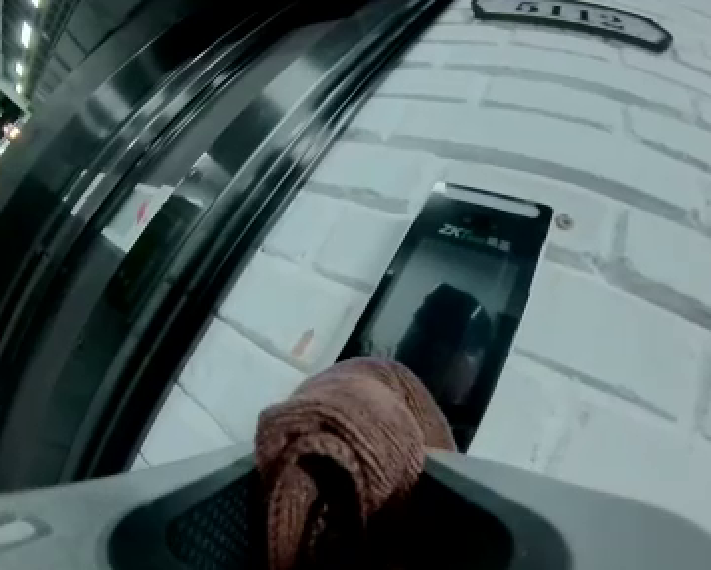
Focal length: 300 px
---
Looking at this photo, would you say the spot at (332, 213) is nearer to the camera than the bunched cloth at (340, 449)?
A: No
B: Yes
A
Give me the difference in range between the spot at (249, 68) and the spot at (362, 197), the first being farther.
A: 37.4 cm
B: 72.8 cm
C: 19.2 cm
B
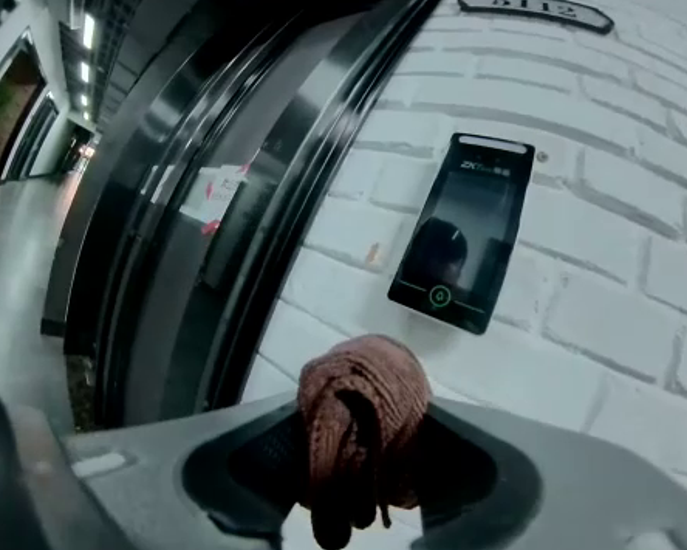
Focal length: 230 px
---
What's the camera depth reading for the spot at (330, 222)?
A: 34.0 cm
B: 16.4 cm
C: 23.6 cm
C
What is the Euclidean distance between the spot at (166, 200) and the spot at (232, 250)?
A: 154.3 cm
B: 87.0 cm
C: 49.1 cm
B
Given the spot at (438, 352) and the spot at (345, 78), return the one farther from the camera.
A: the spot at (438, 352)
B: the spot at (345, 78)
B
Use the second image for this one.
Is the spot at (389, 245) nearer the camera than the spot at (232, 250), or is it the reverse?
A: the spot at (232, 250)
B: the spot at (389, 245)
B
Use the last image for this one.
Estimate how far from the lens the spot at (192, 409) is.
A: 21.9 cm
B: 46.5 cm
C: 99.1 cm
A
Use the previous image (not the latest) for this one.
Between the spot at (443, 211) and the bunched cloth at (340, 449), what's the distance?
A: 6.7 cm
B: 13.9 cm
B
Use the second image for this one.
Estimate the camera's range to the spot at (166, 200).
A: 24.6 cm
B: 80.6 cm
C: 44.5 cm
B
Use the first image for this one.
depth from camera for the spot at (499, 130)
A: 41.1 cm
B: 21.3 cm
B
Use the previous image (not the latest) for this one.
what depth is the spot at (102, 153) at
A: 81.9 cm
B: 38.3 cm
A
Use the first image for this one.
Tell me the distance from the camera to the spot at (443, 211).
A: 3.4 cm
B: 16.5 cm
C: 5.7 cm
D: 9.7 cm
B
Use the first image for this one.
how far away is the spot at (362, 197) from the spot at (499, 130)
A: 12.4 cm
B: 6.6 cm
A
